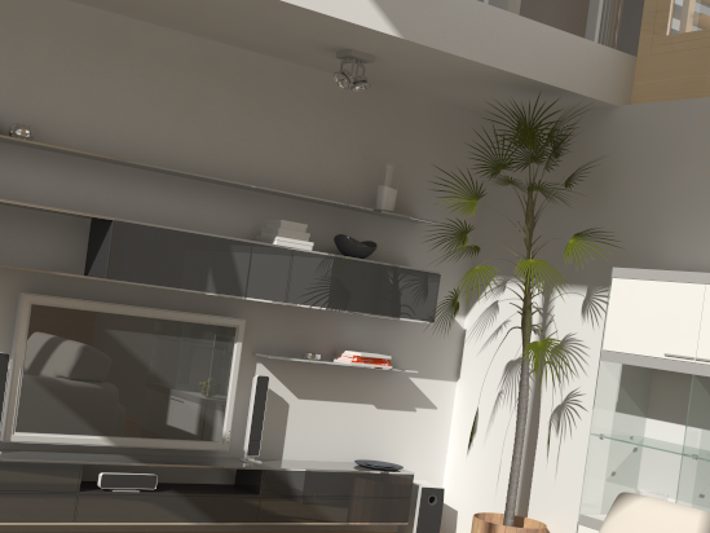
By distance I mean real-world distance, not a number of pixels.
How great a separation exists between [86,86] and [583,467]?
3.32 metres

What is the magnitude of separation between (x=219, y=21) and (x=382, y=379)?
2373 millimetres

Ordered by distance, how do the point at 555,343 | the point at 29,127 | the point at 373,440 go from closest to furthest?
1. the point at 29,127
2. the point at 555,343
3. the point at 373,440

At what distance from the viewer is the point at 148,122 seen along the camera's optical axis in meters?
6.08

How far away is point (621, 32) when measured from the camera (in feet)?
38.1

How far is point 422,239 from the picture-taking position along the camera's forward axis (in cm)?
708

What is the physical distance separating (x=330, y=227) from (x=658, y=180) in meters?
1.89

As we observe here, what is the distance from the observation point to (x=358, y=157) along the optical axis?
680 cm

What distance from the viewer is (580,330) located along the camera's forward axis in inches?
253

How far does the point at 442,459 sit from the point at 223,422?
1.64 metres

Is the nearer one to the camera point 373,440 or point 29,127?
point 29,127

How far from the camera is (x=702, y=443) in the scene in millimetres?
5258

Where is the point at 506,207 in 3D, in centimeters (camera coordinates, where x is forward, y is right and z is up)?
(710, 94, 36)

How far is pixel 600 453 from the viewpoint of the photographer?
574 centimetres

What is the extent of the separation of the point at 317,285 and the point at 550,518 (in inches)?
73.5

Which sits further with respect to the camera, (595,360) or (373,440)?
(373,440)

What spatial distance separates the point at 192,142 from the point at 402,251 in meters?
1.51

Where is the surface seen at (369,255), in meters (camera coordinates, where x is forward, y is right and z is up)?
(6.64, 0.08, 0.06)

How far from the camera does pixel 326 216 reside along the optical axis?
22.0 feet

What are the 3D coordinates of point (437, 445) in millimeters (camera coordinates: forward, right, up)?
(7208, 524, -1136)

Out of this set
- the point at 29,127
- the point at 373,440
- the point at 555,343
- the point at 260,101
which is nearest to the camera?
the point at 29,127

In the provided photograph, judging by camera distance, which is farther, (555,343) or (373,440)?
(373,440)

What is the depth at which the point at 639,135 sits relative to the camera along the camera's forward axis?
6.24 m
